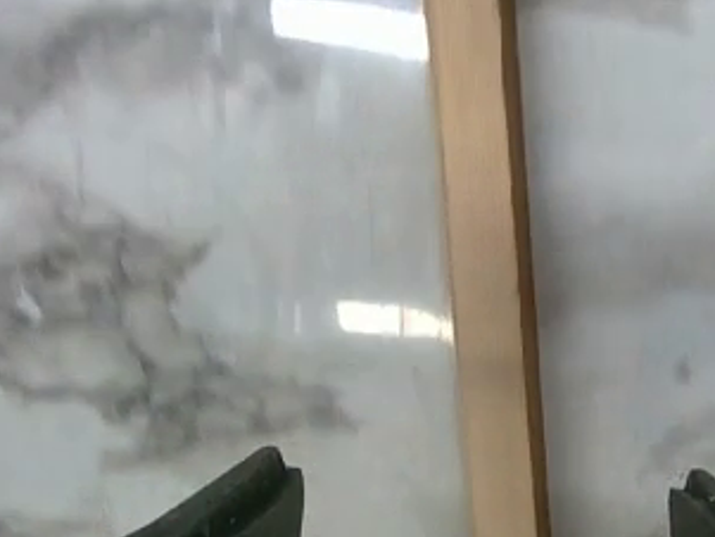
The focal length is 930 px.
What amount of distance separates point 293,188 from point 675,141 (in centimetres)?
8.9

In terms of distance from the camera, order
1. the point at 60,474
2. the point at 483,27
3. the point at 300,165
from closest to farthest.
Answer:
the point at 483,27
the point at 300,165
the point at 60,474

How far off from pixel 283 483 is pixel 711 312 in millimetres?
110

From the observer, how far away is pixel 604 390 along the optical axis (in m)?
0.21

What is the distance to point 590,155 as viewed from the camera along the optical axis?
20.5cm

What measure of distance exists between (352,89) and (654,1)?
70 mm

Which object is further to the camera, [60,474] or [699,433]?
[60,474]

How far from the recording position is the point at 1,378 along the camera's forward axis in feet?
0.87

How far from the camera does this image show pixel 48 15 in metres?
0.24

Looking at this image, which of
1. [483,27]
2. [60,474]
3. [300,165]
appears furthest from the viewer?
[60,474]

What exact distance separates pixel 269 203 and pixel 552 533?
10.6cm

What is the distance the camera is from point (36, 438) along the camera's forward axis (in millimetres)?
264

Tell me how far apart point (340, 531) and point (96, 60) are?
12.9 centimetres

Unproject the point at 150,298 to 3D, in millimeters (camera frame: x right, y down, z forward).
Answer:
(-51, 8, 246)

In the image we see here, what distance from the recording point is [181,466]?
9.91 inches

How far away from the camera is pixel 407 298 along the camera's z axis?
0.22m

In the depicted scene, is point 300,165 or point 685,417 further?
point 300,165

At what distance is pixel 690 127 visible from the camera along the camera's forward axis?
19.7cm

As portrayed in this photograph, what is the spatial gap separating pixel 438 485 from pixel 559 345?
48 mm

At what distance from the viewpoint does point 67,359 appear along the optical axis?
25.7 cm

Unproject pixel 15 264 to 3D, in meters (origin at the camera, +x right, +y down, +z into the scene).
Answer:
(-0.086, 0.000, 0.257)

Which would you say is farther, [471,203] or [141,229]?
[141,229]

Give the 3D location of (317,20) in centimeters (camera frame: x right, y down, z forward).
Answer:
(-0.8, -5.5, 22.1)
